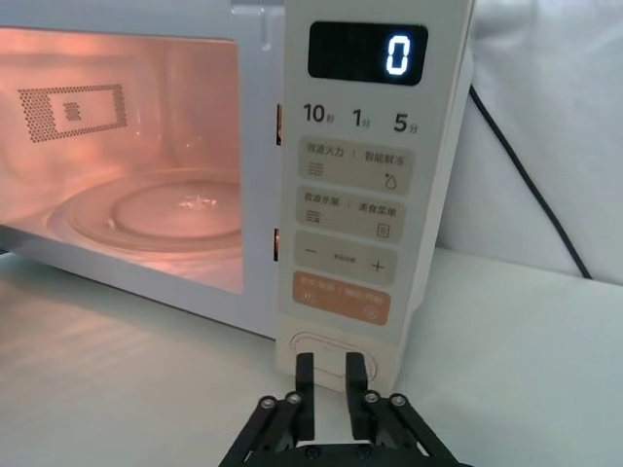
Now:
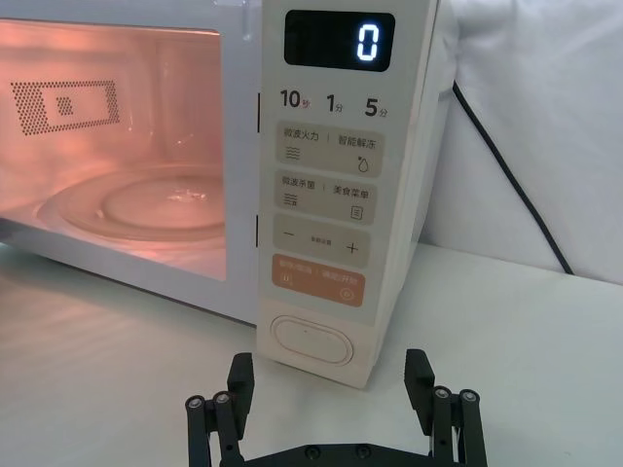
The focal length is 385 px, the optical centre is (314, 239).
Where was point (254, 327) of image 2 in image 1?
[273, 341]
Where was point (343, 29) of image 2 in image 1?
[371, 42]
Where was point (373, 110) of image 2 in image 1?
[402, 126]
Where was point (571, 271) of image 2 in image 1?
[590, 276]
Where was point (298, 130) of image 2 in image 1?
[322, 146]
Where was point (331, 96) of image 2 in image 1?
[358, 111]
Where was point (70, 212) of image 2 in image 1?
[80, 221]
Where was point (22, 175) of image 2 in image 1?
[31, 183]
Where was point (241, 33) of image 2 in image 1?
[260, 43]
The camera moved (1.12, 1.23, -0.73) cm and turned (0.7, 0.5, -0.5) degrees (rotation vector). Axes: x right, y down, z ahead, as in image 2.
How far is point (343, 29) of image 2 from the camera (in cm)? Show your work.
Match in image 1: (371, 42)
Lens distortion: small
With the camera's turn undone = (371, 42) rotated by (-0.7, -0.5, 0.5) degrees = (369, 49)
Disparity in x = 369 − 343 = 26 px
Pixels from centre = 369 − 314 = 55 px
Depth = (focal length × move right − pixels from centre × move ahead) / disparity = (385 × 1.12 − 55 × (-0.73)) / 26 = (431.2 − (-40.15)) / 26 = 471.35 / 26 = 18.1 cm
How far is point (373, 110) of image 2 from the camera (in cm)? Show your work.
Match in image 1: (402, 126)
Lens distortion: small
With the camera's turn undone = (402, 126) rotated by (-0.7, -0.5, 0.5) degrees = (399, 132)
Disparity in x = 399 − 373 = 26 px
Pixels from centre = 399 − 314 = 85 px
Depth = (focal length × move right − pixels from centre × move ahead) / disparity = (385 × 1.12 − 85 × (-0.73)) / 26 = (431.2 − (-62.05)) / 26 = 493.25 / 26 = 19.0 cm
